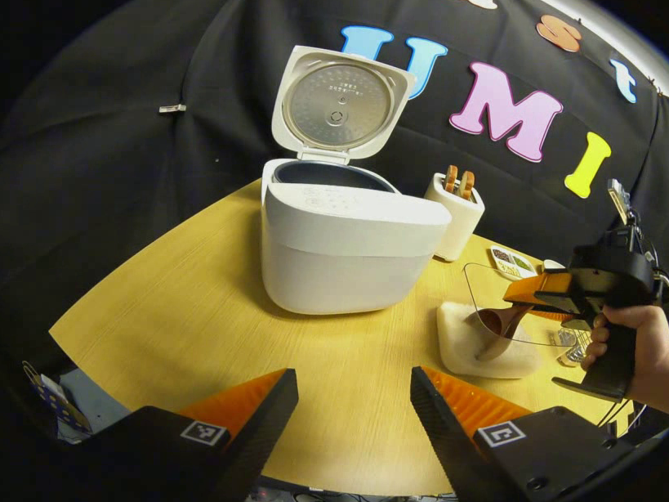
Seen from the camera, the surface at <483, 351> lies at a depth of 312 millimeters.
Seen from the camera, the surface at <167, 240> lies at a depth of 420 millimeters.
Seen from the camera, the surface at <263, 90> lies at a depth of 653 millimeters.
Seen from the camera, the surface at <242, 68> lies at a depth of 608 millimeters.
Seen from the camera, the surface at <243, 376> lies at a depth of 257 millimeters.
Seen from the camera, the surface at <155, 136> lies at a depth of 622 millimeters.
